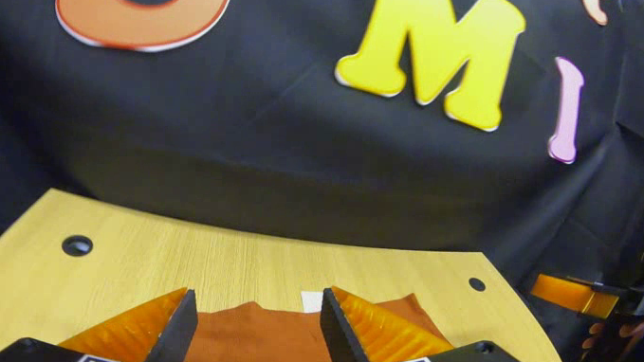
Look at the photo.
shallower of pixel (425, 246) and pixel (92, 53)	pixel (92, 53)
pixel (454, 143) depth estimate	18.7 inches
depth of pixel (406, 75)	16.0 inches
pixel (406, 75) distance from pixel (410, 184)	8.1 inches
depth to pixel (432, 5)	14.2 inches
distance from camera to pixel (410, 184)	19.9 inches
